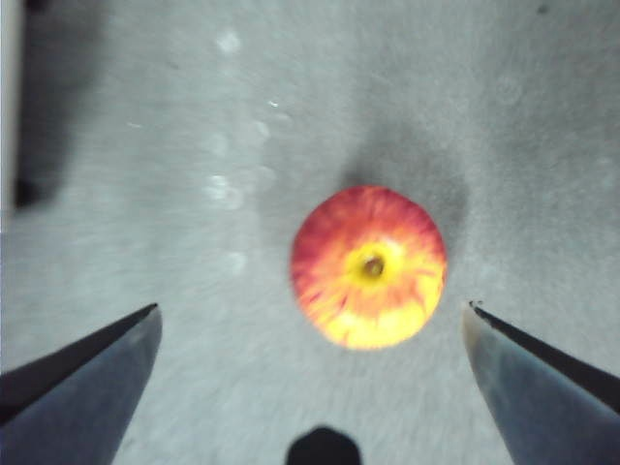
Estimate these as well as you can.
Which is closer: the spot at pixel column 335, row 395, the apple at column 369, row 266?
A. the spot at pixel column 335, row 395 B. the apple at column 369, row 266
B.
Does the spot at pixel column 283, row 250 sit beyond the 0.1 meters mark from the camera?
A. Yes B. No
A.
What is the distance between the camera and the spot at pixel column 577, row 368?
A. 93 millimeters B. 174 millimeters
A.
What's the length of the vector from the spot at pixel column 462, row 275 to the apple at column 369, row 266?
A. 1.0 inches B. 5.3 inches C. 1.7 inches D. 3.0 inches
D.
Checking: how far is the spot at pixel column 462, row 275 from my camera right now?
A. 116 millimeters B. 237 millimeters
B.
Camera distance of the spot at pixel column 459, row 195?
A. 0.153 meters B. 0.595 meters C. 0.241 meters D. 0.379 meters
C.
